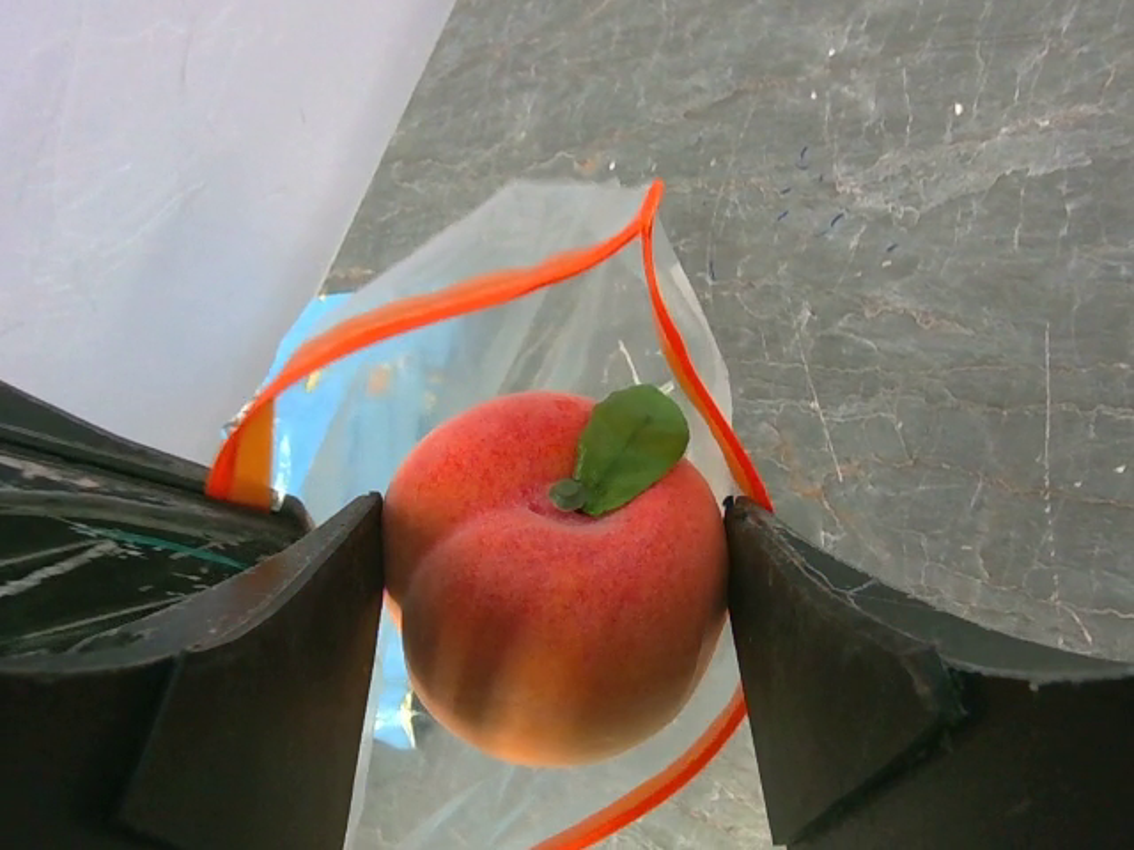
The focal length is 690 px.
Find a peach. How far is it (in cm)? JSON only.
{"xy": [560, 629], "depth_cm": 11.6}
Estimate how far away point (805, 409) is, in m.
0.301
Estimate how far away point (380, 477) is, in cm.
46.3
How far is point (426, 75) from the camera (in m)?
0.601
